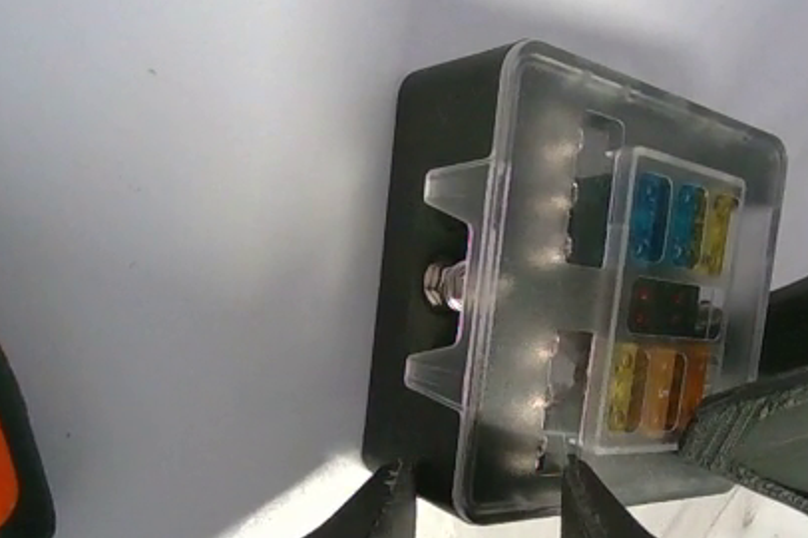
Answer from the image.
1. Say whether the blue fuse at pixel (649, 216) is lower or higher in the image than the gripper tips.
higher
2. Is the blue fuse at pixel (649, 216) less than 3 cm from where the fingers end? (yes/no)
no
